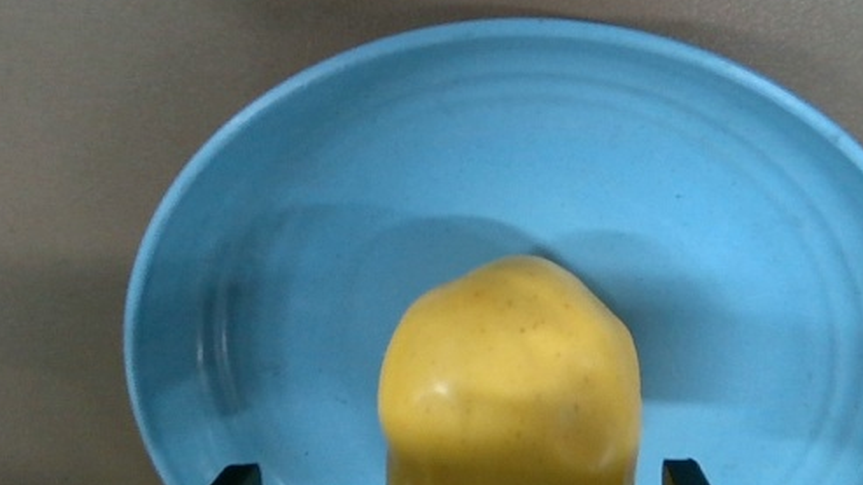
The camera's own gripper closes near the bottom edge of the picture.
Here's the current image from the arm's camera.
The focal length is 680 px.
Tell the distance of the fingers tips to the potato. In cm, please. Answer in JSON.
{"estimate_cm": 4.2}
